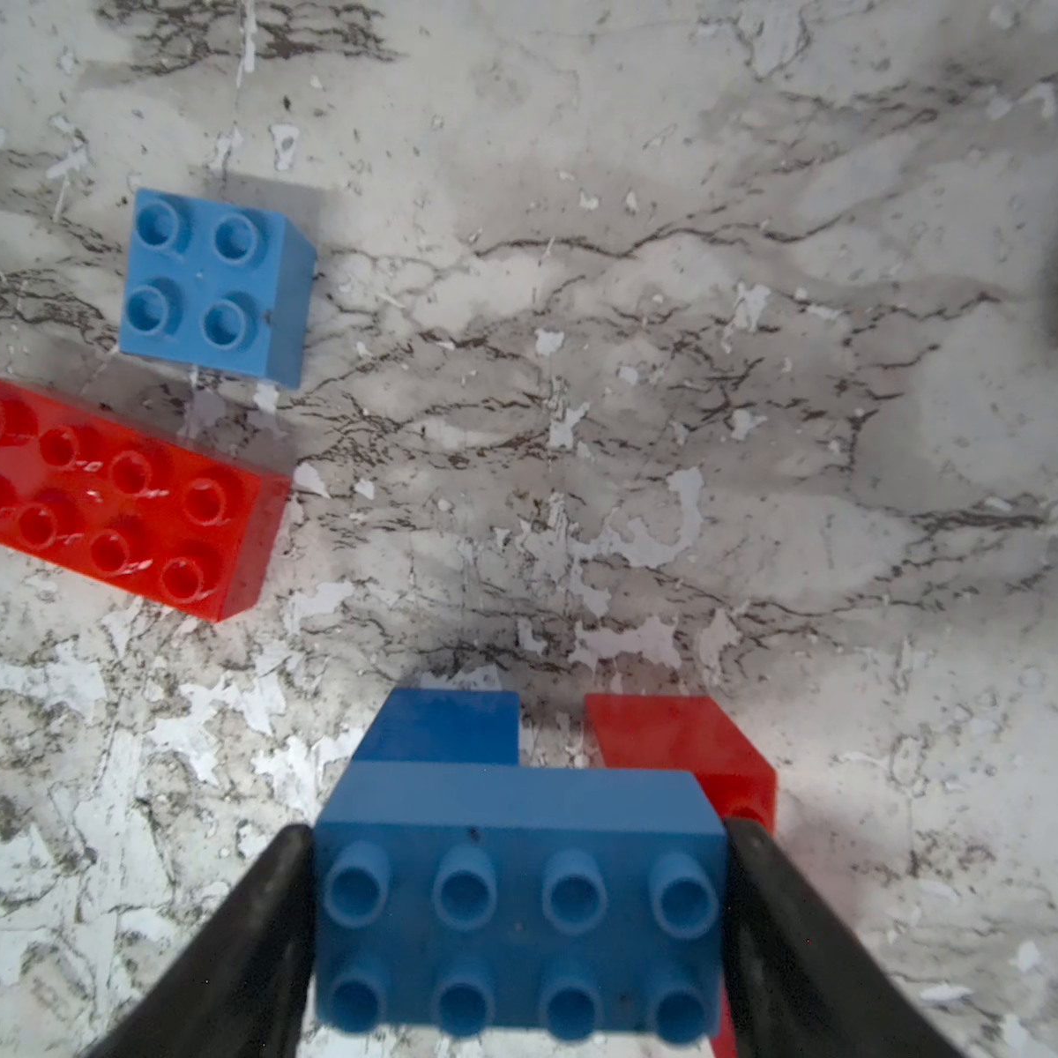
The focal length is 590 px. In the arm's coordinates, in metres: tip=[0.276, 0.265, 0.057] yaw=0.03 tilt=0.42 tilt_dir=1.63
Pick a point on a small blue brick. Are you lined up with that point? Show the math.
Small blue brick: pixel (440, 727)
Spot straight below the gripper: (507, 864)
Error right in the image ≈ -0.015 m
Error up in the image ≈ 0.010 m
Image right, in the arm's axes = (cos(yaw), sin(yaw)) = (cos(0.03), sin(0.03)) = (1.000, 0.030)
Image up, in the arm's axes = (-sin(yaw), cos(yaw)) = (-0.030, 1.000)
Move = error right · image right + error up · image up = -0.015 · (1.000, 0.030) + 0.010 · (-0.030, 1.000) = (-0.015, 0.010) m
Goal = tip + move = (0.276, 0.265) + (-0.015, 0.010) = (0.261, 0.275) m
Length of the move = √((-0.015)² + 0.010²) = 0.018 m
Lined up (within 0.02 m)? 0.018 < 0.02, so yes
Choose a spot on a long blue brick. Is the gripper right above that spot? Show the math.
Long blue brick: pixel (518, 926)
Spot straight below the gripper: (507, 864)
Error right in the image ≈ 0.002 m
Error up in the image ≈ -0.002 m
Image right, in the arm's axes = (cos(yaw), sin(yaw)) = (cos(0.03), sin(0.03)) = (1.000, 0.030)
Image up, in the arm's axes = (-sin(yaw), cos(yaw)) = (-0.030, 1.000)
Move = error right · image right + error up · image up = 0.002 · (1.000, 0.030) + (-0.002) · (-0.030, 1.000) = (0.002, -0.002) m
Goal = tip + move = (0.276, 0.265) + (0.002, -0.002) = (0.278, 0.263) m
Length of the move = √(0.002² + (-0.002)²) = 0.003 m
Lined up (within 0.02 m)? 0.003 < 0.02, so yes
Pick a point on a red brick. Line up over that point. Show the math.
Red brick: pixel (677, 745)
Spot straight below the gripper: (507, 864)
Error right in the image ≈ 0.034 m
Error up in the image ≈ 0.008 m
Image right, in the arm's axes = (cos(yaw), sin(yaw)) = (cos(0.03), sin(0.03)) = (1.000, 0.030)
Image up, in the arm's axes = (-sin(yaw), cos(yaw)) = (-0.030, 1.000)
Move = error right · image right + error up · image up = 0.034 · (1.000, 0.030) + 0.008 · (-0.030, 1.000) = (0.034, 0.009) m
Goal = tip + move = (0.276, 0.265) + (0.034, 0.009) = (0.310, 0.274) m
Length of the move = √(0.034² + 0.009²) = 0.035 m
Lined up before the move (within 0.02 m)? 0.035 ≥ 0.02, so no
